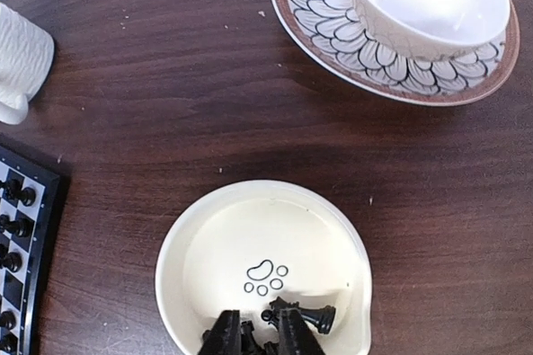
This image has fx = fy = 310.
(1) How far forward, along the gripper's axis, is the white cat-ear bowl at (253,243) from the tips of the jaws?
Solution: 9.2 cm
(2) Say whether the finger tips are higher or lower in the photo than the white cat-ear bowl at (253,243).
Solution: lower
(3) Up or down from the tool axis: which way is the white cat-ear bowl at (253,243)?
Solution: down
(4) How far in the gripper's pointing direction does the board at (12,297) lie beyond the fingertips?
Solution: 7.4 cm
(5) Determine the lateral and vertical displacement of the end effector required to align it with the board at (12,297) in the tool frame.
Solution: 23.5 cm left, 11.6 cm down
